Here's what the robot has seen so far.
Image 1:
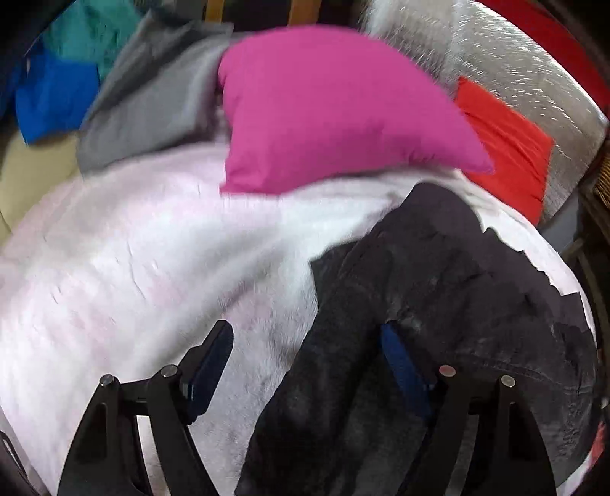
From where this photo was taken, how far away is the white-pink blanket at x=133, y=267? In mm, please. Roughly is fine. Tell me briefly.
It's about 167 millimetres away.
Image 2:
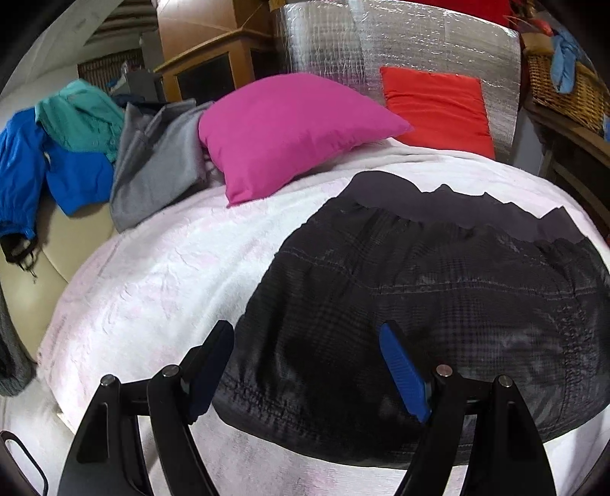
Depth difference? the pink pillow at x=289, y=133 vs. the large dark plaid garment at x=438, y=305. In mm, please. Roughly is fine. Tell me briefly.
It's 219 millimetres farther away.
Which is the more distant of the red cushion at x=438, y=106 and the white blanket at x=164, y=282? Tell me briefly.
That's the red cushion.
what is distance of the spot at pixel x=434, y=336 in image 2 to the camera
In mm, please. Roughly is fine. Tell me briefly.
About 122 millimetres from the camera.
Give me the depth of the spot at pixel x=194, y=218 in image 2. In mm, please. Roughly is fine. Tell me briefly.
The depth is 382 millimetres.
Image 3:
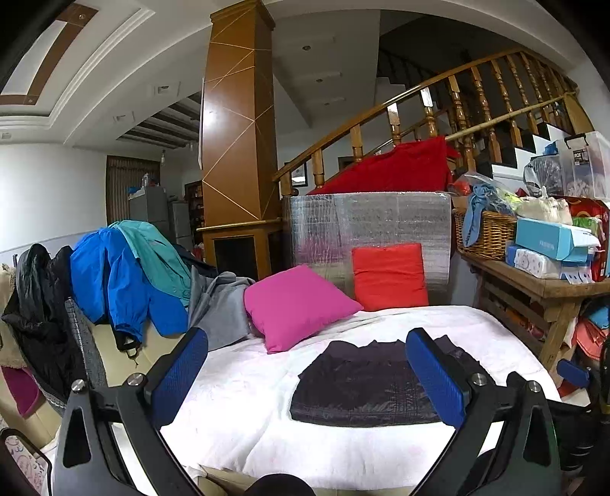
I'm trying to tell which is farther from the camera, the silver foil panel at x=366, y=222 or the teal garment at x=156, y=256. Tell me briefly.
The silver foil panel is more distant.
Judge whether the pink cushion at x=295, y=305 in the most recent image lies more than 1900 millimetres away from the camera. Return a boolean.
false
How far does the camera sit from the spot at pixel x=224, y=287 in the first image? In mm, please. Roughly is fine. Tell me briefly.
Around 170 millimetres.
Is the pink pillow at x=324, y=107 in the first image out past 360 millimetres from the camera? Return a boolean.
false
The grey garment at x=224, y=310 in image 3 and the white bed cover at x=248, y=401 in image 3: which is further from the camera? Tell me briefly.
The grey garment sits farther back.
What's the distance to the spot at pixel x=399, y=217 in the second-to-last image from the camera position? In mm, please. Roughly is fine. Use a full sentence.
The camera is 230 millimetres from the spot at pixel x=399, y=217 in the second-to-last image.
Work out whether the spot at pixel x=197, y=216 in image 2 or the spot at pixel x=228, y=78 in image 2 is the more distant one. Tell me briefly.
The spot at pixel x=228, y=78 in image 2 is further away.
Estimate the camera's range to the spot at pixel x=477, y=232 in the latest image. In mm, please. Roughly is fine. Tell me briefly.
Close to 789 millimetres.
